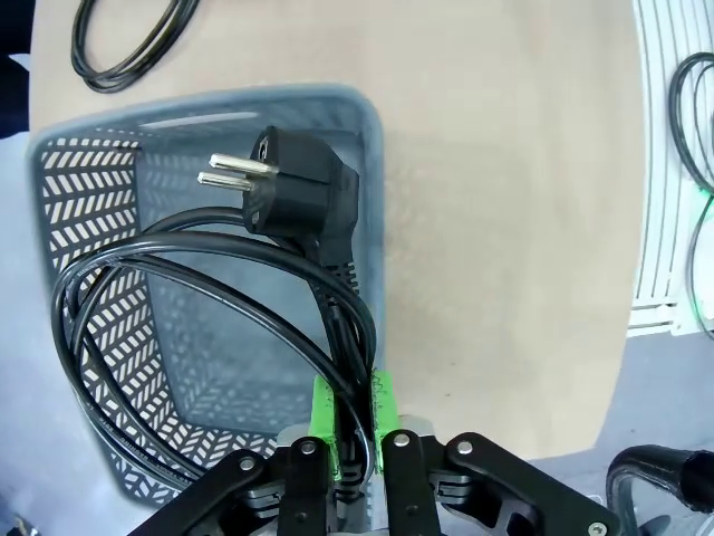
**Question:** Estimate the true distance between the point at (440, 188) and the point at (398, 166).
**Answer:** 3.6 centimeters

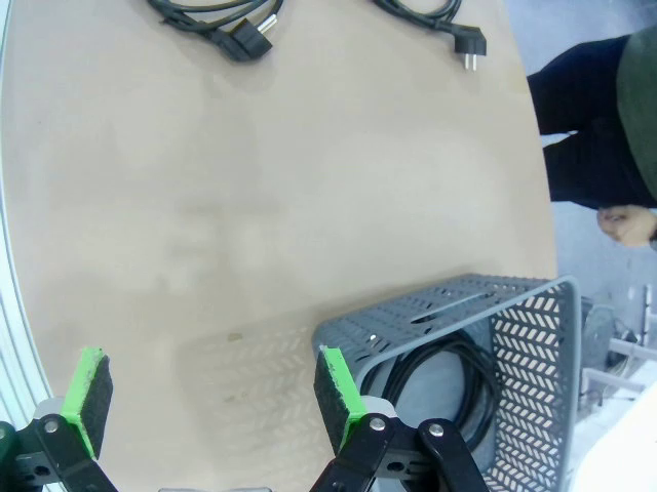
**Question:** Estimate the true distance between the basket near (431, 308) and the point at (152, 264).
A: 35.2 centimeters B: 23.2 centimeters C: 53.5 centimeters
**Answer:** B

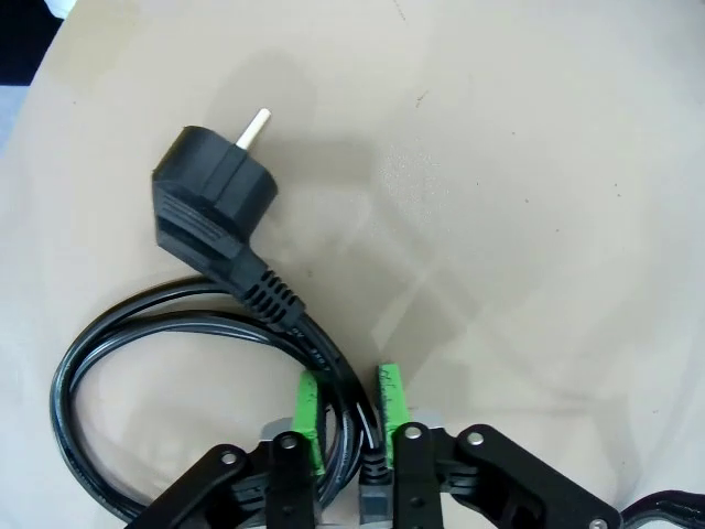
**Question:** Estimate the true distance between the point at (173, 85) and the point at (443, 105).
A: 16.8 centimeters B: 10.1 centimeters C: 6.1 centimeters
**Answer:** B

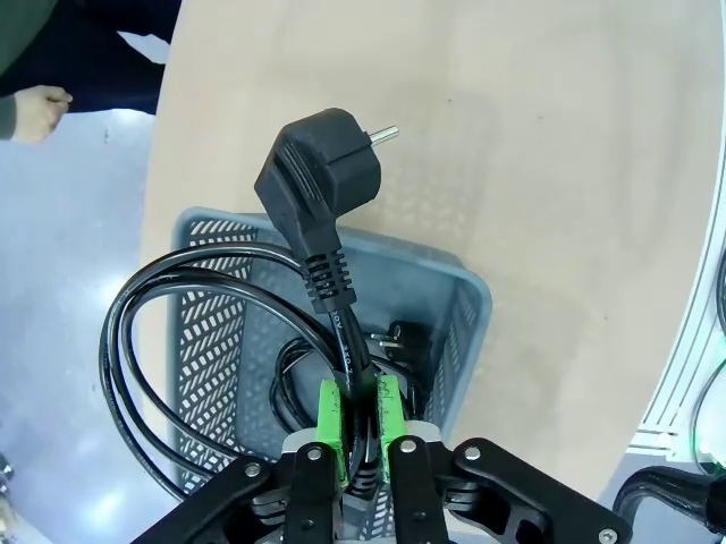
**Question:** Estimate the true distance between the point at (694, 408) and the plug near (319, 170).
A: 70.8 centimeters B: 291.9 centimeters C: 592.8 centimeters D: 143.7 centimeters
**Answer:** A

